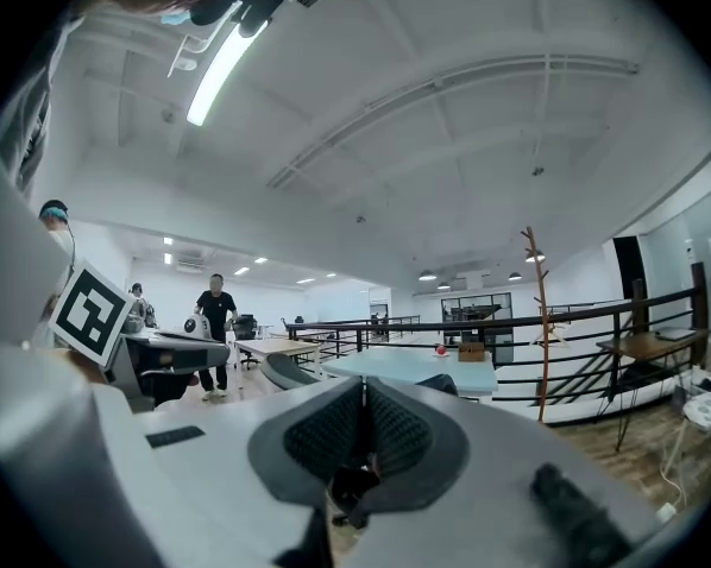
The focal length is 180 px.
* **distance camera to pixel <429, 232> (centimeters):** 486
* **the desk near <414, 364> depth (from camera) (centimeters):** 126
* **depth diff pixel <480, 174> - pixel <384, 373> (centimeters):** 162
* **pixel <416, 137>/pixel <244, 212> closer to camera:** pixel <416, 137>
* **d(pixel <244, 212>, the desk near <414, 364>) (centimeters):** 319
* **distant one of pixel <274, 165>, pixel <277, 185>:** pixel <277, 185>
